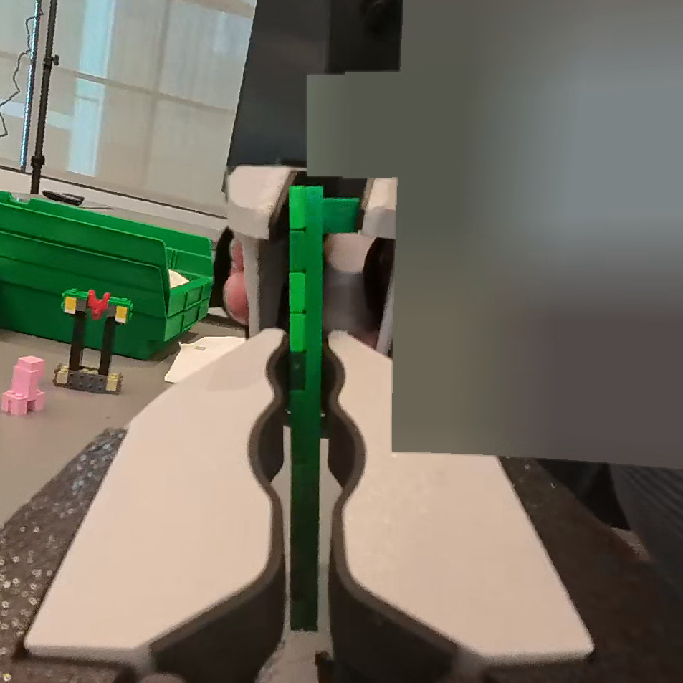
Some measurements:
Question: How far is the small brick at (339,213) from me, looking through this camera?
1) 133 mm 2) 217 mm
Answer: 1

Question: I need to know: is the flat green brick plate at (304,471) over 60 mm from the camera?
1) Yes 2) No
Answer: 1

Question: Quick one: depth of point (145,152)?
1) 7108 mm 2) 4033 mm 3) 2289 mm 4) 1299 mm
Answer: 2

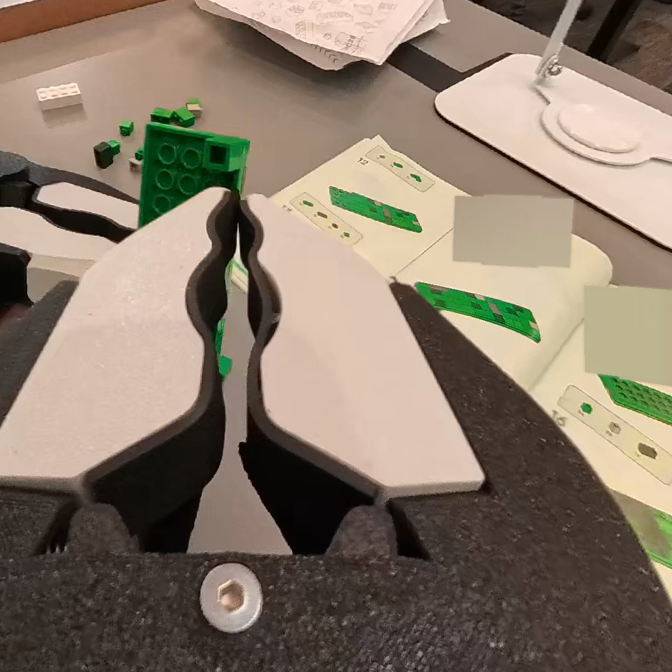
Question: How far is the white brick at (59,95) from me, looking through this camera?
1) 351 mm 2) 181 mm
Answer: 1

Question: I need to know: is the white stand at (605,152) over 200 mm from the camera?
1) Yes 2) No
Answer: 1

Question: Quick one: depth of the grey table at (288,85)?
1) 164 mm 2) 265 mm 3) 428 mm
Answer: 3

